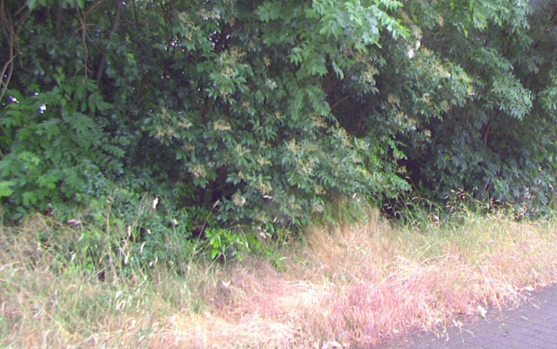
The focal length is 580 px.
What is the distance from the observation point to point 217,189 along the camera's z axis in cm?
600

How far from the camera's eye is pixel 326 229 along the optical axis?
236 inches

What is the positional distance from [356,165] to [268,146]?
2.96ft

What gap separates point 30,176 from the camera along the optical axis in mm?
4212

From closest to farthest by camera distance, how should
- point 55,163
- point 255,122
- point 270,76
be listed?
point 55,163, point 255,122, point 270,76

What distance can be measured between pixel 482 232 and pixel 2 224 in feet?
15.5

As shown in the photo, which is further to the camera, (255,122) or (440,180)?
(440,180)

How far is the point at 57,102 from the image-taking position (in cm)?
436

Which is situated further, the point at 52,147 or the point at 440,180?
the point at 440,180

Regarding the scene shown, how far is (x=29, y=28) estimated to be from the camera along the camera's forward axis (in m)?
4.73

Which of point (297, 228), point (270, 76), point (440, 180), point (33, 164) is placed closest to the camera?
point (33, 164)

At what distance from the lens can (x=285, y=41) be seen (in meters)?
4.52

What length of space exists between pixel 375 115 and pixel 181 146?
2210mm

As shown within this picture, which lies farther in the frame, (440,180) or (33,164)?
(440,180)

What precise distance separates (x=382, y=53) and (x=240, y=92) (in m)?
1.57

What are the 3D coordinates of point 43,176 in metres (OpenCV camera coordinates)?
(-1.69, 0.01, 4.24)

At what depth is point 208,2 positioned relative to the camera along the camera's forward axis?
4.56 meters

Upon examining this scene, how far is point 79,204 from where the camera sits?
4.51m

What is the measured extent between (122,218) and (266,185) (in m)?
1.18

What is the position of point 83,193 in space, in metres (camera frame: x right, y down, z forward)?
(-1.45, 0.13, 4.38)

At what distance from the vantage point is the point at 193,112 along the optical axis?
471cm

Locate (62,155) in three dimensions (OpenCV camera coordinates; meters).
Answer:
(-1.66, -0.14, 4.49)

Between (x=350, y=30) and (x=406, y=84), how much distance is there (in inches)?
107
